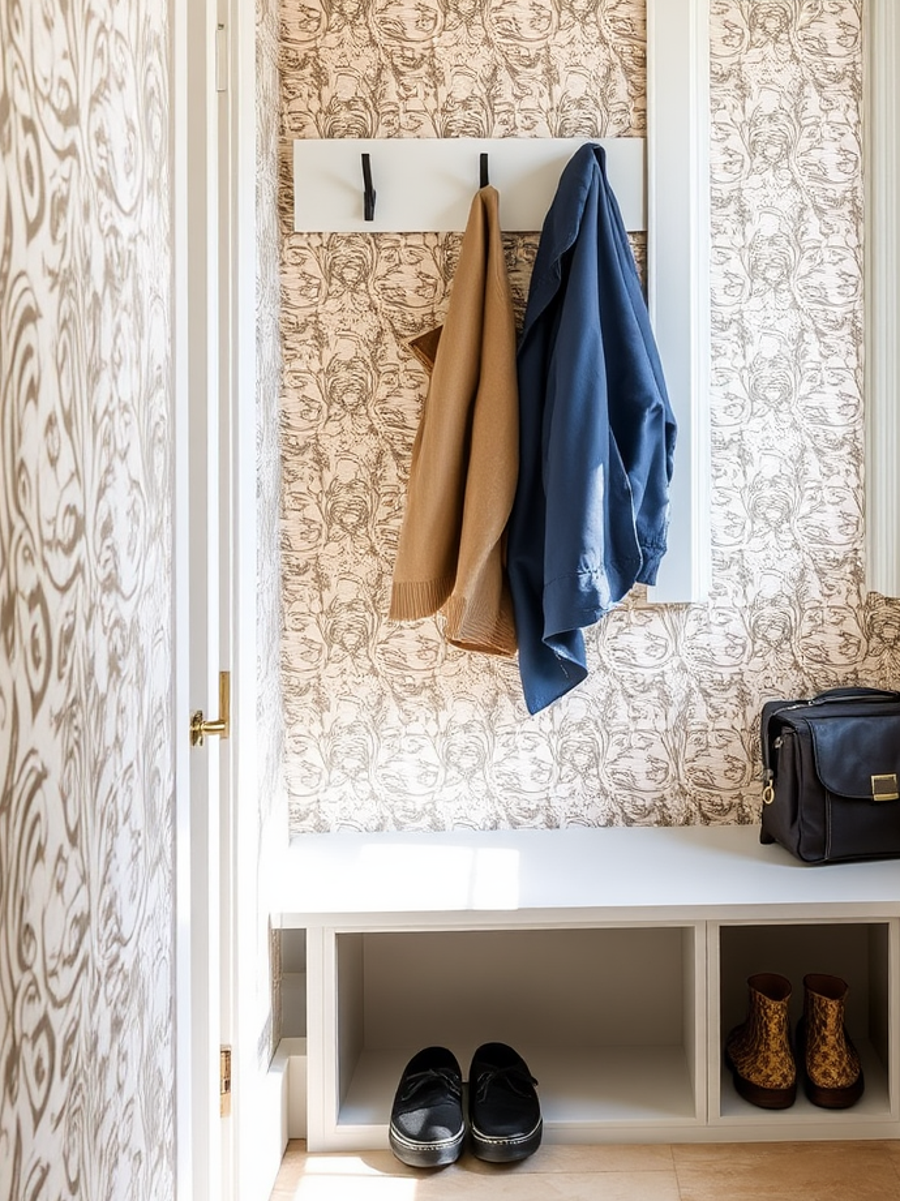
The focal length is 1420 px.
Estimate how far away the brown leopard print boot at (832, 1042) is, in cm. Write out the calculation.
Edges: (814, 973), (837, 1109)
Actual size ≈ 24.7 cm
Apparent size = √((837 − 814)² + (1109 − 973)²) = 138 px
Distance = focal length × actual size ÷ apparent size = 1420 × 24.7 ÷ 138 = 254.2 cm
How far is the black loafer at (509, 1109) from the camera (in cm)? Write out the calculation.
Edges: (501, 1042), (500, 1163)
Actual size ≈ 20.7 cm
Apparent size = √((501 − 500)² + (1163 − 1042)²) = 121 px
Distance = focal length × actual size ÷ apparent size = 1420 × 20.7 ÷ 121 = 242.9 cm
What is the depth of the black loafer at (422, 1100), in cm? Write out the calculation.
Edges: (428, 1047), (428, 1168)
Actual size ≈ 20.5 cm
Apparent size = 1168 − 1047 = 121 px
Distance = focal length × actual size ÷ apparent size = 1420 × 20.5 ÷ 121 = 240.6 cm
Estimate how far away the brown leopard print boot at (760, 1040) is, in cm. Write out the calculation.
Edges: (756, 974), (765, 1108)
Actual size ≈ 24.1 cm
Apparent size = √((765 − 756)² + (1108 − 974)²) = 134 px
Distance = focal length × actual size ÷ apparent size = 1420 × 24.1 ÷ 134 = 255.4 cm
